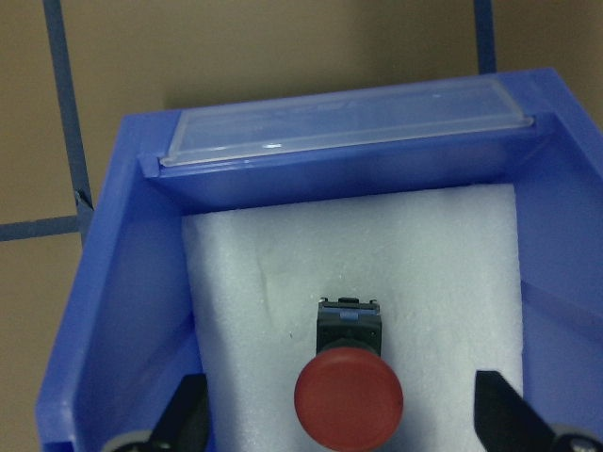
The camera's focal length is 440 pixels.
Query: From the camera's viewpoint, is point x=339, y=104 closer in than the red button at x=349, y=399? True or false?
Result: False
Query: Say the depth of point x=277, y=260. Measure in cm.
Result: Point x=277, y=260 sits about 22.6 cm away.
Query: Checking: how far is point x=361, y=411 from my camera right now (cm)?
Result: Roughly 15.3 cm.
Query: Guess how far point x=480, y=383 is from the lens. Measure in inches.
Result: Roughly 5.5 in.
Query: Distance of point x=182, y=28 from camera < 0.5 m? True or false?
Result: True
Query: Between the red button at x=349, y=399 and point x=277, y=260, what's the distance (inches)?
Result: Close to 3.5 in.
